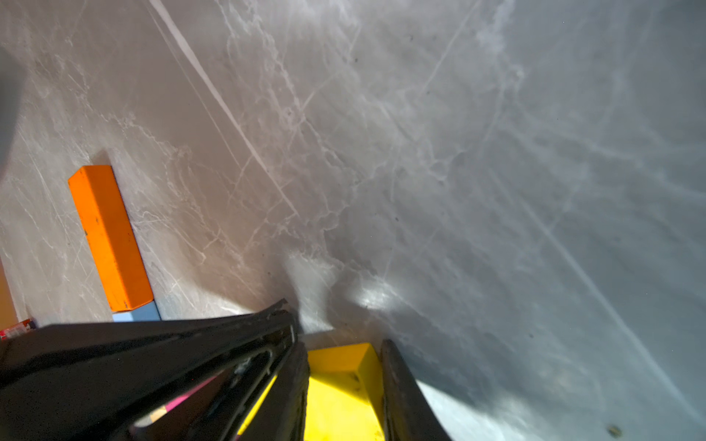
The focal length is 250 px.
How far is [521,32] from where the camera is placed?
0.207 ft

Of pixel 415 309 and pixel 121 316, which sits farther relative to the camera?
pixel 121 316

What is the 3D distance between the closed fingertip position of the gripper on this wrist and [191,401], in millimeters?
64

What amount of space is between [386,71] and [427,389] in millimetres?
105

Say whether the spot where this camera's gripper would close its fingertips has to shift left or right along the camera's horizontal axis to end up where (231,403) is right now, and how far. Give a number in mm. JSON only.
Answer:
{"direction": "left", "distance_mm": 43}

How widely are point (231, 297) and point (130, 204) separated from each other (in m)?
0.10

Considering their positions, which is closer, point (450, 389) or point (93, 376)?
point (93, 376)

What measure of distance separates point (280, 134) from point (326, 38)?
0.04 metres

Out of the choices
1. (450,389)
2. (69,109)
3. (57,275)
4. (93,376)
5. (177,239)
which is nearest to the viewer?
(93,376)

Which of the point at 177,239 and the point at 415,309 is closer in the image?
the point at 415,309

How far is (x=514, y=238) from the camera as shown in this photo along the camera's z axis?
0.235ft

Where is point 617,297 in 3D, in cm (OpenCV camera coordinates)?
(7.1, 2.0, 6.4)

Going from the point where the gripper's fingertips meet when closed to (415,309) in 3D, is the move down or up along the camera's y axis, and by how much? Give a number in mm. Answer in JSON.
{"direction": "up", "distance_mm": 19}

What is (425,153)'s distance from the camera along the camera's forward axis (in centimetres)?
7.8

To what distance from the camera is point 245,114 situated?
10.7 centimetres

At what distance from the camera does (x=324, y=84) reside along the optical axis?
0.09 meters

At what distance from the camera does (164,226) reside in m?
0.15

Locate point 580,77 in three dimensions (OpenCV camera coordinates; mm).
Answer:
(57, -31, 60)

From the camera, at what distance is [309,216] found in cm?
10.2

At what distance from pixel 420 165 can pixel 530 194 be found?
31 millimetres

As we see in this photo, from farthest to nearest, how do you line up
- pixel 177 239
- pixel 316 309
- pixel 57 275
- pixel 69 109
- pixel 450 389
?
pixel 57 275 > pixel 69 109 > pixel 177 239 > pixel 316 309 > pixel 450 389

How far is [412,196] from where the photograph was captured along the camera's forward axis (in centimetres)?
8.2

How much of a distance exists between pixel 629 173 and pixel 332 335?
10.6cm

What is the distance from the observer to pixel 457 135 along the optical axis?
0.240 feet

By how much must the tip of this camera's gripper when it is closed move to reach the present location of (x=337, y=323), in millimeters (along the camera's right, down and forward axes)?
(-4, -8, 10)

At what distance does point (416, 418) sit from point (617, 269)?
2.45 inches

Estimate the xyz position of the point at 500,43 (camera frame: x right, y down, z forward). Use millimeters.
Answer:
(41, -42, 65)
